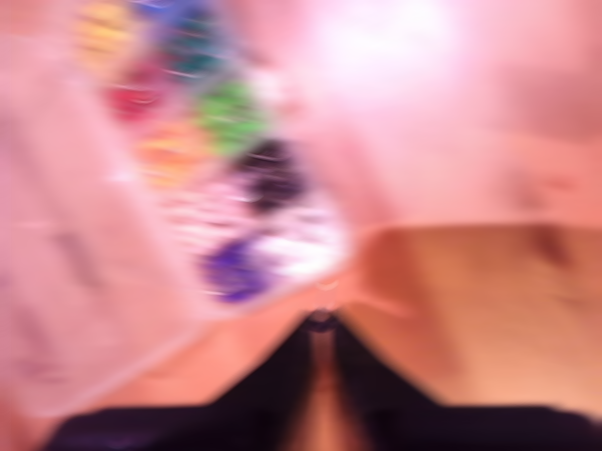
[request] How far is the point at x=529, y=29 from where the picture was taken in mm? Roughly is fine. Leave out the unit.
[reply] 128
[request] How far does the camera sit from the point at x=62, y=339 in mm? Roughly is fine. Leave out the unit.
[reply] 209
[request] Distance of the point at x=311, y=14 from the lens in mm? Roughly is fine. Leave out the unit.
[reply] 144
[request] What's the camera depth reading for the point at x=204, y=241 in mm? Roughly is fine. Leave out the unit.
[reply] 167
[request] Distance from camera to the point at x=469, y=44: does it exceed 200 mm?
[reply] Nope
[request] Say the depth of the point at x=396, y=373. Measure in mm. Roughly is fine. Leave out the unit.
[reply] 91
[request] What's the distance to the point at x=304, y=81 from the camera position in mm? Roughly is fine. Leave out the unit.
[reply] 150
